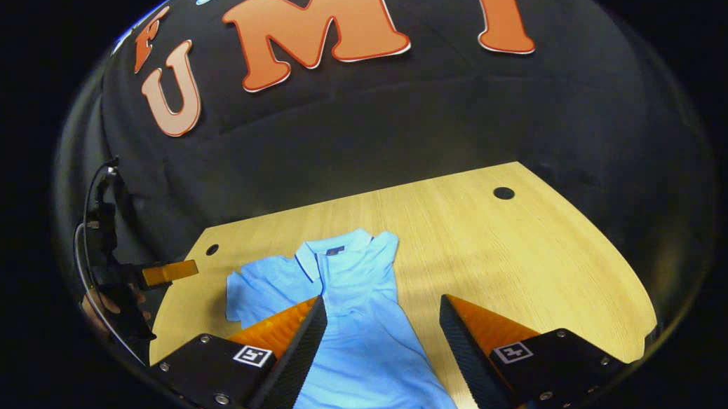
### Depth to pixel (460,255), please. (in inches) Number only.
13.2

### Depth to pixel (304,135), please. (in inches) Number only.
18.2

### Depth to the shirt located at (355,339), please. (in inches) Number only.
9.7

